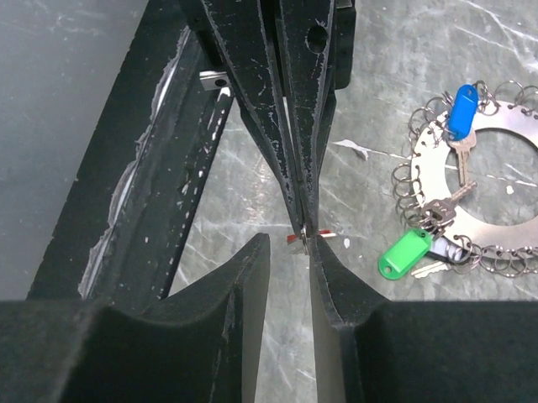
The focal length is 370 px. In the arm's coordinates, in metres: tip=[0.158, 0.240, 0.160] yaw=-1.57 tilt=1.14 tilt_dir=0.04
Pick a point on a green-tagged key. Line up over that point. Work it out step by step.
Green-tagged key: pixel (408, 249)
Going straight down, the gripper lands at: (309, 272)
Offset right in the picture ≈ 0.079 m
Offset up in the picture ≈ 0.017 m
Picture right, in the arm's axes = (cos(yaw), sin(yaw)) = (cos(-1.57), sin(-1.57)) = (0.001, -1.000)
Picture up, in the arm's axes = (-sin(yaw), cos(yaw)) = (1.000, 0.001)
Move = offset right · picture right + offset up · picture up = 0.079 · (0.001, -1.000) + 0.017 · (1.000, 0.001) = (0.017, -0.079) m
Target = tip + move = (0.158, 0.240) + (0.017, -0.079) = (0.175, 0.161) m
Length of the move = √(0.017² + (-0.079)²) = 0.081 m
Lined up to begin with (within 0.02 m)? 0.081 ≥ 0.02, so no
